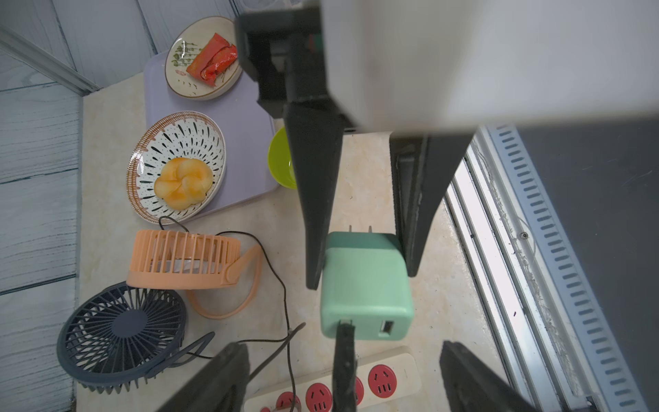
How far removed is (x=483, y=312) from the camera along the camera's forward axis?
0.318 meters

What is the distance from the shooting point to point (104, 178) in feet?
1.577

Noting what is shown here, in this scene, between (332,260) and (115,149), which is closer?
(332,260)

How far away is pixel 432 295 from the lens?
0.333m

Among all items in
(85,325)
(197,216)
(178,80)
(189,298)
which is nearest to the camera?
(85,325)

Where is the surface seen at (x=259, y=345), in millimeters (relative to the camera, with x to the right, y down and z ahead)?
(-121, 189, 361)

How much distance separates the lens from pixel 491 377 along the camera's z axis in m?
0.070

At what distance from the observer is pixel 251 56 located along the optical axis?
0.082m

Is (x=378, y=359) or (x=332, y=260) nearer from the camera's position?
(x=332, y=260)

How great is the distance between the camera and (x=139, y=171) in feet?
1.404

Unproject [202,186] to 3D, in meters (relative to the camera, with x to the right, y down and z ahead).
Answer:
(-0.234, -0.050, 0.401)

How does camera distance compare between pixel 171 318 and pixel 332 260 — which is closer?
pixel 332 260

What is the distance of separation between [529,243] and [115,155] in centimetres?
77.3

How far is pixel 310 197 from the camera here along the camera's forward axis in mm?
92

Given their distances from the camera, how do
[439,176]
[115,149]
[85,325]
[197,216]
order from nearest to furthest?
[439,176] → [85,325] → [197,216] → [115,149]

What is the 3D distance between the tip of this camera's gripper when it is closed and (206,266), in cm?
24.9

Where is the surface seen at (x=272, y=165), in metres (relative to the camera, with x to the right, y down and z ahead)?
(-0.103, -0.077, 0.370)

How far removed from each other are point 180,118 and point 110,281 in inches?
12.34

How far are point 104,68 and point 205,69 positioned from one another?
278 mm

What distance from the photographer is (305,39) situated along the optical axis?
76 mm

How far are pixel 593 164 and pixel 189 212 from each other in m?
0.628

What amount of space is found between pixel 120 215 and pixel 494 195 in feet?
2.206

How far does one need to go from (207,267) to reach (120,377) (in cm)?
15.2

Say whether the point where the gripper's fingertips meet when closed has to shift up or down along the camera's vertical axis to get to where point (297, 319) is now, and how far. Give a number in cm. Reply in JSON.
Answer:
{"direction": "down", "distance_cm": 10.0}

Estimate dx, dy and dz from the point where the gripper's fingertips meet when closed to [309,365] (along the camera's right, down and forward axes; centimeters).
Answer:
(-4.0, 15.7, 24.8)

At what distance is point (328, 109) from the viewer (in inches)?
3.19

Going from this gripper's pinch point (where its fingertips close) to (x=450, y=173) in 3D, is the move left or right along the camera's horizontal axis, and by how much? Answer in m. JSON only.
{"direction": "right", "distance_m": 0.047}
